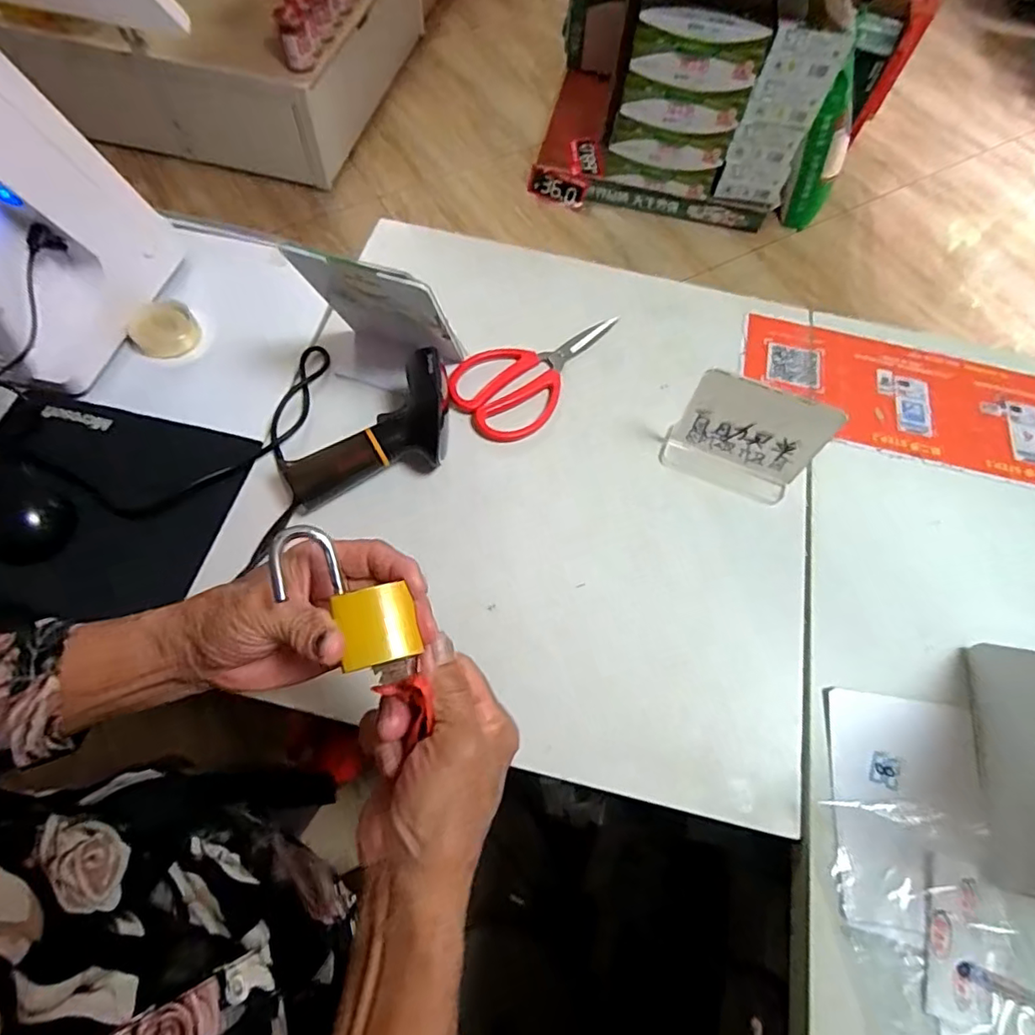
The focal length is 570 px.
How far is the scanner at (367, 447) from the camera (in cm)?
47.3
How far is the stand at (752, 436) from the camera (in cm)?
46.5
